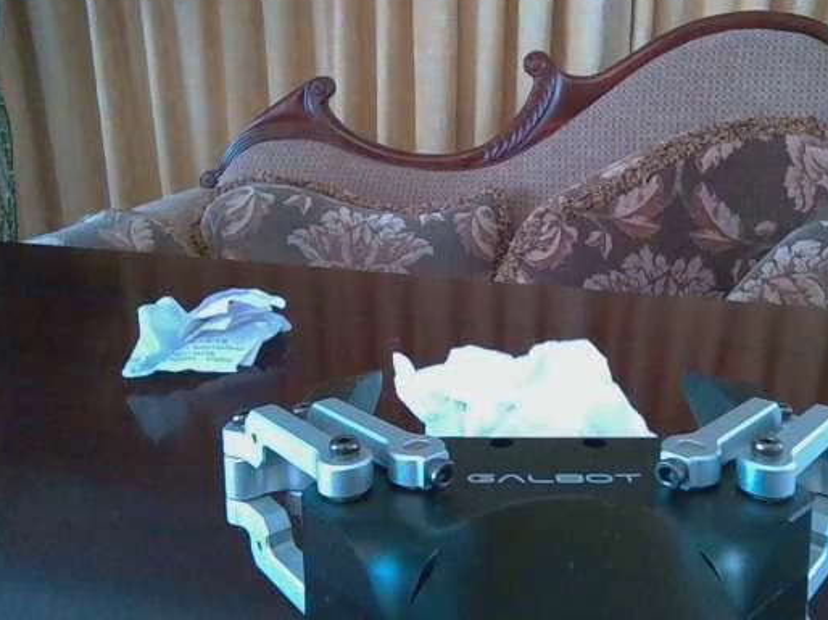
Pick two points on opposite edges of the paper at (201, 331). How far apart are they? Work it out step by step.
Physical size ≈ 7.2 cm
Edges: (138, 335), (290, 327)
Apparent size = √((290 - 138)² + (335 - 327)²) = 152 px
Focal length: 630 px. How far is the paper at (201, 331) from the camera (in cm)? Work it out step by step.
Depth = focal length · physical size / apparent size = 630 · 7.2 / 152 = 29.8 cm
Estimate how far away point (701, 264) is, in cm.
125.1
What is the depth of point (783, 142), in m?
1.221
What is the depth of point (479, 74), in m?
2.074
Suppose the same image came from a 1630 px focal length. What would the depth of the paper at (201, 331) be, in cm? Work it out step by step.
Depth = focal length · physical size / apparent size = 1630 · 7.2 / 152 = 77.2 cm
